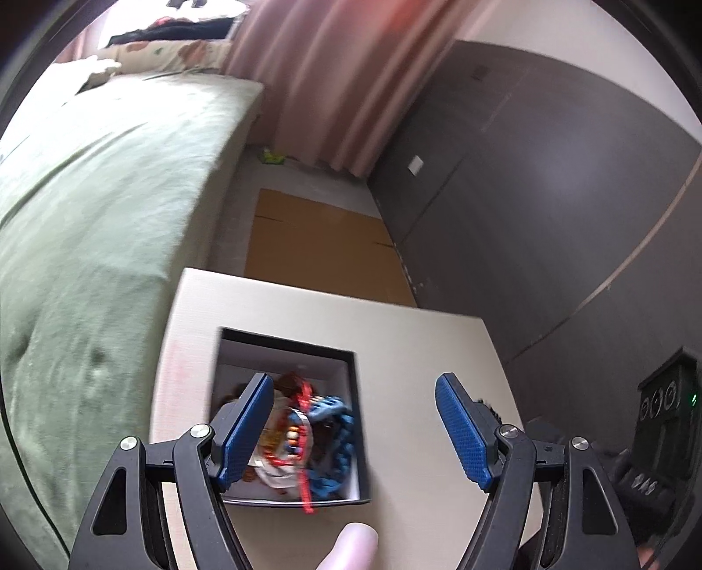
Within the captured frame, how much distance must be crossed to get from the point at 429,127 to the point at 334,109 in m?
0.49

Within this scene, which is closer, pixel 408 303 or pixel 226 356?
pixel 226 356

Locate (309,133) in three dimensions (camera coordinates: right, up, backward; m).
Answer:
(-0.237, 0.931, -1.243)

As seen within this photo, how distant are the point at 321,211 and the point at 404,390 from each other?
1.13m

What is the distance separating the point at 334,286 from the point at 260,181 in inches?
27.90

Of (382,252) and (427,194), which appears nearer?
(427,194)

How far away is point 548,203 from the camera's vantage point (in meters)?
0.60

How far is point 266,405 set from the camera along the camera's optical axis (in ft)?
0.33

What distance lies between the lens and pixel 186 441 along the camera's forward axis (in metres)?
0.06

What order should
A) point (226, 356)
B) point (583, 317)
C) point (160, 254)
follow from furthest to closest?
point (583, 317)
point (160, 254)
point (226, 356)

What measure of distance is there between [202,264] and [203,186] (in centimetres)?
21.7

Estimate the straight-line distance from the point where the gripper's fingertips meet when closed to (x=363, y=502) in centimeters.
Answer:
9.0

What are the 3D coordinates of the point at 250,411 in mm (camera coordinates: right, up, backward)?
(-37, -38, -86)

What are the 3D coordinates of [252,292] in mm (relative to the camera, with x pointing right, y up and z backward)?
(-104, 13, -268)

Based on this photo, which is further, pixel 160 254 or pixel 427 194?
pixel 427 194

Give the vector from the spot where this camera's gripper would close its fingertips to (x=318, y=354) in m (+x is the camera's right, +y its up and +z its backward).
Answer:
(-0.026, -0.002, -0.069)

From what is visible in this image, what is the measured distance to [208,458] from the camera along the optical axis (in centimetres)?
6.4

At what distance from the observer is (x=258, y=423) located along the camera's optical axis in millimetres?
91

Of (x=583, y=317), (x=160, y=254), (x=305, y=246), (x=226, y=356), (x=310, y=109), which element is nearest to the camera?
(x=226, y=356)

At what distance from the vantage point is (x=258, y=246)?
0.93m

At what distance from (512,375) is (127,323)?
2.773 feet

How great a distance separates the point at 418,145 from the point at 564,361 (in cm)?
119.3

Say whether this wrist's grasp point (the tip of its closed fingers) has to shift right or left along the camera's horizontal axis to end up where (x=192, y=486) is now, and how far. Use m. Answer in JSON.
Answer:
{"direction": "left", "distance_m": 0.041}

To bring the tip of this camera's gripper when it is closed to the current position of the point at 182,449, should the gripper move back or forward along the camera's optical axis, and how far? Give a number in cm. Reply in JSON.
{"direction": "back", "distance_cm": 7.0}

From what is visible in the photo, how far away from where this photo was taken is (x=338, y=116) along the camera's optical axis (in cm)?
120.7

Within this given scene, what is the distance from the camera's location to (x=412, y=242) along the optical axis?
118.4 cm

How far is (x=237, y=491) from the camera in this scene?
14.6 cm
